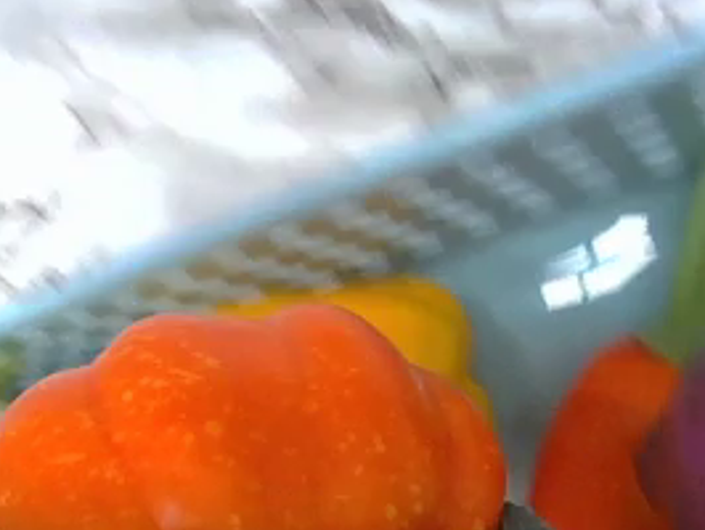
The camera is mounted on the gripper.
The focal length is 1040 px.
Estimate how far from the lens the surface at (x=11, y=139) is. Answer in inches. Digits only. 13.9
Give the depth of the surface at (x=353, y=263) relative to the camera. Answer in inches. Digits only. 9.8
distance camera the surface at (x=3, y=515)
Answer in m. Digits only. 0.116
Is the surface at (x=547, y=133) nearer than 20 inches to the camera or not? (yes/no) Yes.
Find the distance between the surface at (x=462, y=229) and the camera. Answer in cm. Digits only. 24.8
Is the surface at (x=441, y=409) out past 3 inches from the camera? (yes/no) Yes.
